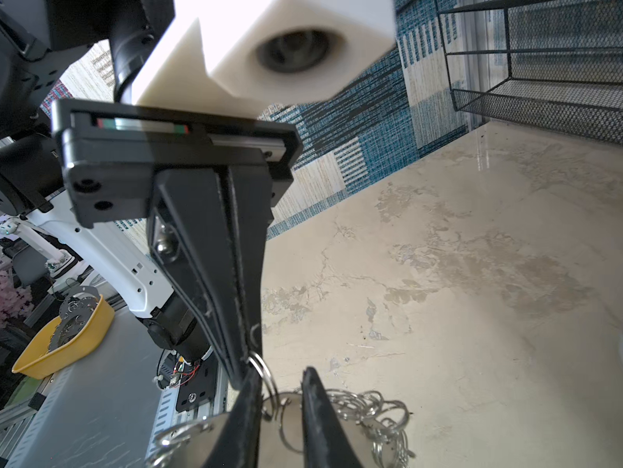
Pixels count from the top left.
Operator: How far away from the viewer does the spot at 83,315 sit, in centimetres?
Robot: Its depth is about 68.2 cm.
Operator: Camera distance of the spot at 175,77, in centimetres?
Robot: It's about 7.8 cm away.
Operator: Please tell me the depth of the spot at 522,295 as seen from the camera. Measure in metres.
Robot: About 0.354 m.
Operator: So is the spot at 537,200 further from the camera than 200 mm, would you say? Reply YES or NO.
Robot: YES
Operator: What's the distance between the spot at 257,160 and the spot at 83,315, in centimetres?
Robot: Best guess: 88.2 cm.
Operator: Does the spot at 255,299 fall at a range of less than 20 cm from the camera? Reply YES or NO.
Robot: YES
